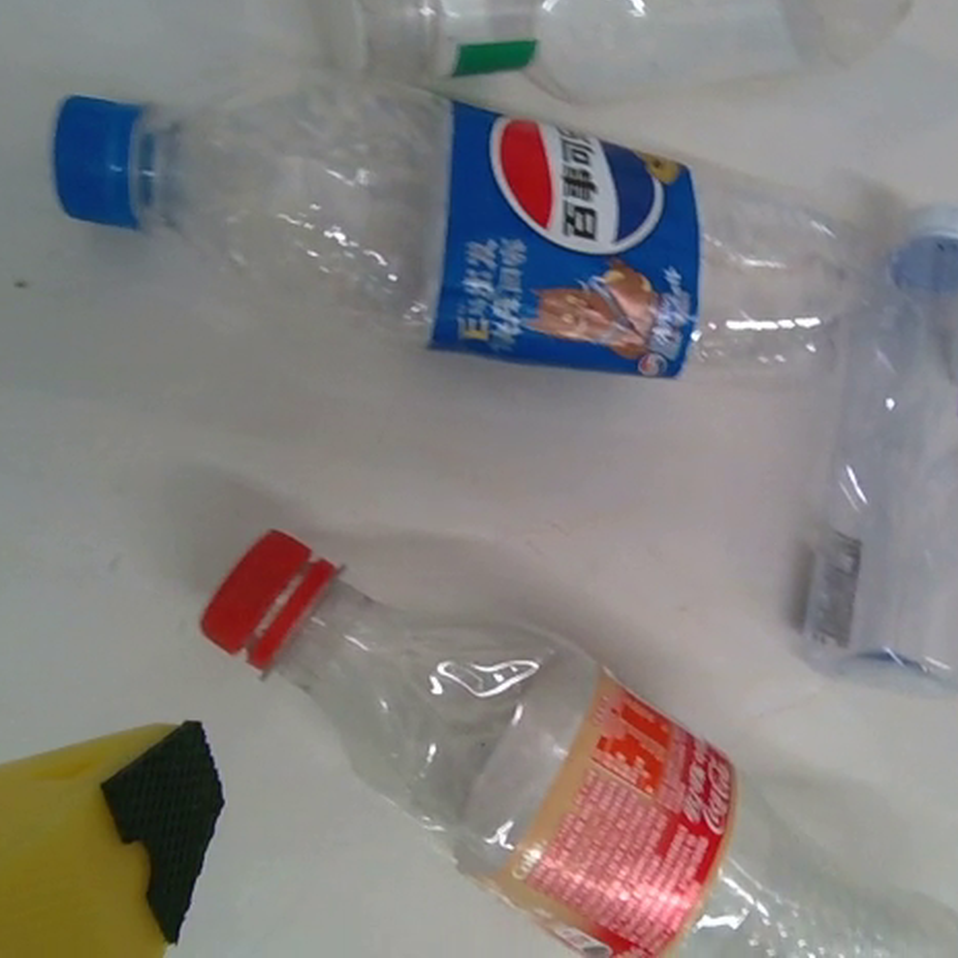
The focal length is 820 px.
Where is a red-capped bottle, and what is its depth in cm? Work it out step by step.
Location: (511, 762)
Edge pixels: (518, 908), (654, 708)
Apparent span = sqrt((654 - 518)^2 + (908 - 708)^2) = 242 px
Actual span: about 5.4 cm
Distance = focal length * actual span / apparent span = 820 * 5.4 / 242 = 18.3 cm
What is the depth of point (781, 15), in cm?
27.9
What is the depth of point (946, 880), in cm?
28.4
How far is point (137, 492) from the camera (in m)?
0.209
